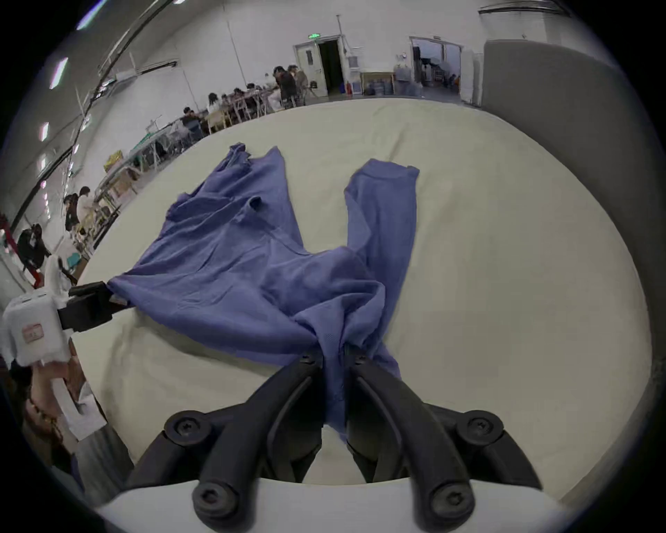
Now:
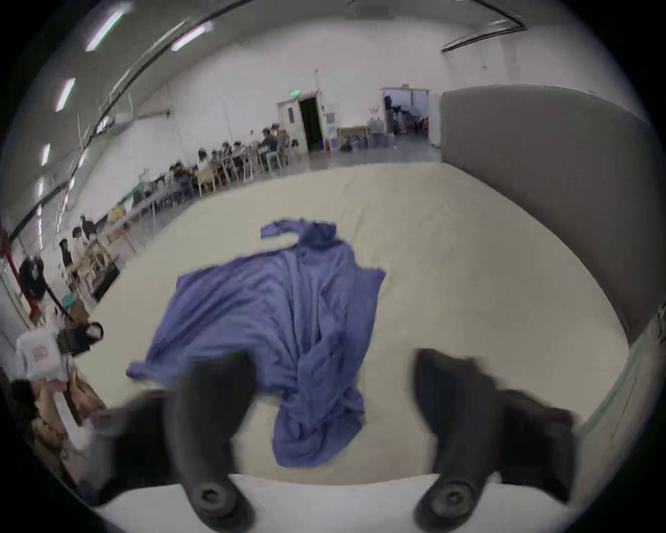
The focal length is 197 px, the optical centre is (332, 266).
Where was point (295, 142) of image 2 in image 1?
[313, 83]
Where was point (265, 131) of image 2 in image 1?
[282, 69]
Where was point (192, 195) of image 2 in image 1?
[202, 140]
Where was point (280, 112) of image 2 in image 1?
[298, 54]
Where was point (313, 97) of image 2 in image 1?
[335, 40]
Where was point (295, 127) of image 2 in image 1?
[314, 69]
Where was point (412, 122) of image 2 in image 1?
[441, 76]
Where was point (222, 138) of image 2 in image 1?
[234, 83]
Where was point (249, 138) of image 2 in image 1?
[264, 80]
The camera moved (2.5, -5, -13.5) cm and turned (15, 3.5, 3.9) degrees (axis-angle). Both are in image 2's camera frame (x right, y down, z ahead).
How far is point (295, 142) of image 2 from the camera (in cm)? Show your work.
Same point in image 1: (313, 83)
Lens distortion: too large to triangulate
Depth by eye: about 574.6 cm
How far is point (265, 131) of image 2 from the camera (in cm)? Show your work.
Same point in image 1: (282, 69)
Lens distortion: too large to triangulate
Depth by eye: about 455.5 cm
